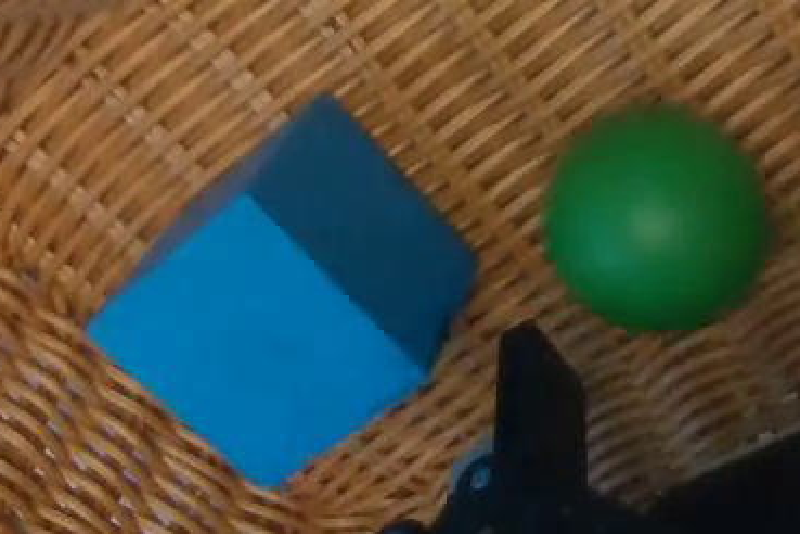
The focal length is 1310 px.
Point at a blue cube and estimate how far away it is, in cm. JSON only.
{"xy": [300, 296], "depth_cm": 24.6}
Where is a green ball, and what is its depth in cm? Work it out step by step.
Location: (657, 235)
Endpoints: (656, 105), (656, 328)
Size in the image = 328 - 105 = 223 px
Physical size ~ 4.4 cm
Distance from the camera = focal length * physical size / size in the image = 1310 * 4.4 / 223 = 25.8 cm
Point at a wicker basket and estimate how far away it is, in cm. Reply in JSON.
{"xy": [473, 14], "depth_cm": 26.7}
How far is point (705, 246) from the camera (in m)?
0.25
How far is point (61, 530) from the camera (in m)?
0.31
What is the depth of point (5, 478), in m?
0.30
